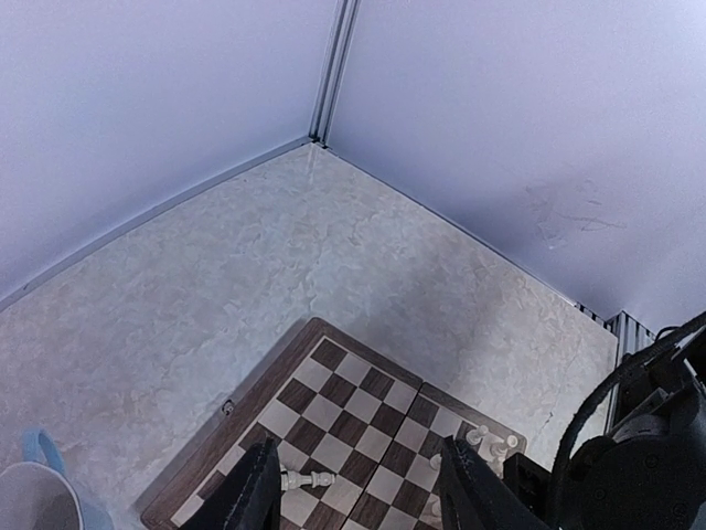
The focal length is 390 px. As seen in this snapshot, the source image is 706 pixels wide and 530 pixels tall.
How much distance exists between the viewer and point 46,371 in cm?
32.3

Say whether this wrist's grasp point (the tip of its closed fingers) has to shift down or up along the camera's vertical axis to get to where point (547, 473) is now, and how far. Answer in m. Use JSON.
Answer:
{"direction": "down", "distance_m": 0.094}

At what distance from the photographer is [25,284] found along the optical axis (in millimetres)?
402

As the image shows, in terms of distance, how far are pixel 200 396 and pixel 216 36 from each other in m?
0.473

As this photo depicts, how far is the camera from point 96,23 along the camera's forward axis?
30.7 cm

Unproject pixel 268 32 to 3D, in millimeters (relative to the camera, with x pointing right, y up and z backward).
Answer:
(-138, 375, -541)

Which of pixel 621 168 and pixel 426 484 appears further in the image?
pixel 621 168

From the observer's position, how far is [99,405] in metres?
0.322

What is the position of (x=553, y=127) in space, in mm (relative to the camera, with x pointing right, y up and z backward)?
(331, 230, -565)

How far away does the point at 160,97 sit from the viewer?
45.5 centimetres

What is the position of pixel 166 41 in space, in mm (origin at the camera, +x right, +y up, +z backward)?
(-243, 288, -404)

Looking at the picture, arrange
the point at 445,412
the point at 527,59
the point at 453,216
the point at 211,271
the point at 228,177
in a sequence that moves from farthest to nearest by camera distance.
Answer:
the point at 453,216
the point at 228,177
the point at 527,59
the point at 211,271
the point at 445,412

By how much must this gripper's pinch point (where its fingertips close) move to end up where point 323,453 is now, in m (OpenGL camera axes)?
(-0.030, -0.123, -0.238)

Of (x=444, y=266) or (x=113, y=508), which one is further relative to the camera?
(x=444, y=266)

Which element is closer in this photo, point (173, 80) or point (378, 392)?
point (378, 392)

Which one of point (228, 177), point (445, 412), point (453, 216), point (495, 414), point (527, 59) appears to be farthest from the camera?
point (453, 216)

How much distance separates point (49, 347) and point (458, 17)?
0.759 meters

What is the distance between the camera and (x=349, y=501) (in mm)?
304

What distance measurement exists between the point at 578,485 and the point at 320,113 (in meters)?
0.804

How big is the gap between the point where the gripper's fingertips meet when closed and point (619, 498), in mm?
110

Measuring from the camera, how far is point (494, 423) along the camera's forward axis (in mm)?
392

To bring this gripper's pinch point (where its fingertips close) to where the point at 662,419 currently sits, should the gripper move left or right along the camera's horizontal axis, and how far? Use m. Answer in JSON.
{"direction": "right", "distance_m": 0.131}

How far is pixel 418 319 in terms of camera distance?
51.0cm

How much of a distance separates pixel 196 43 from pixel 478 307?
55.1 centimetres

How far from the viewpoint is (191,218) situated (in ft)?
1.766

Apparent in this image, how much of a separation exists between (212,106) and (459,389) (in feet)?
1.768

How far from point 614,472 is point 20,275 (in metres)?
0.621
